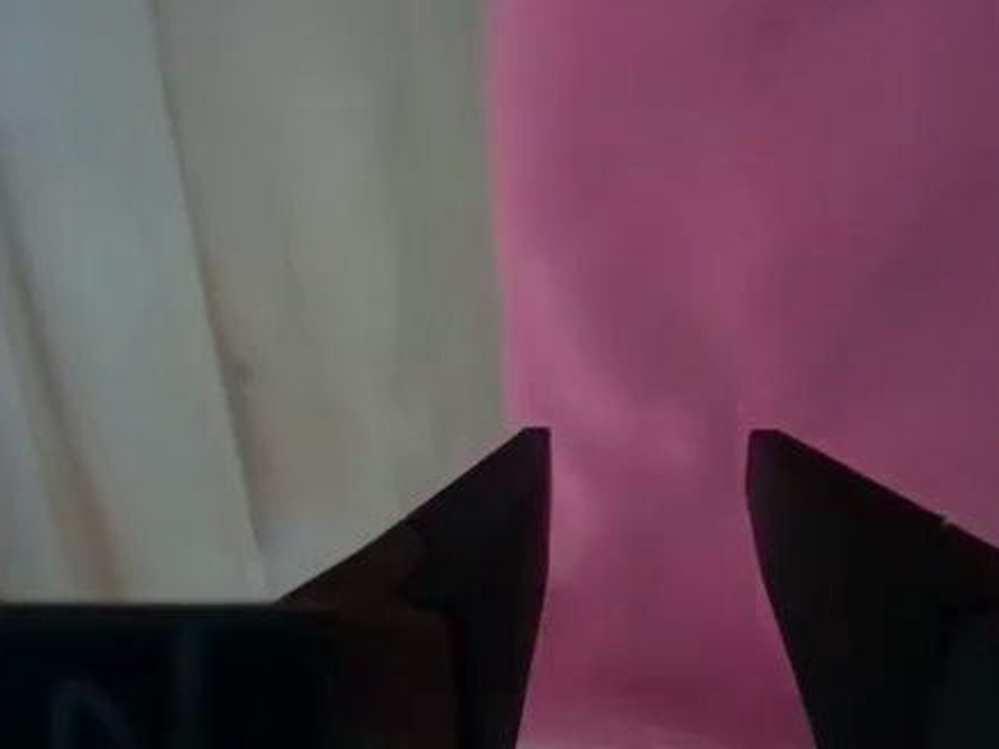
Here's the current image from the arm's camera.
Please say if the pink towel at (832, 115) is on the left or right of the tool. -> right
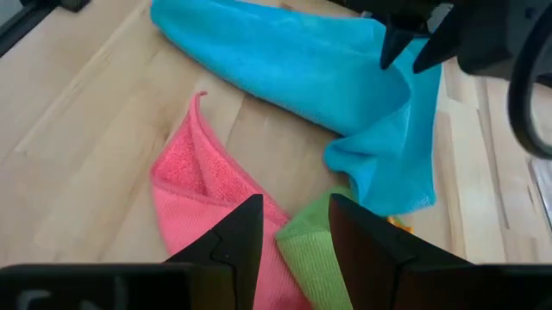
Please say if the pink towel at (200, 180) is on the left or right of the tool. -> left
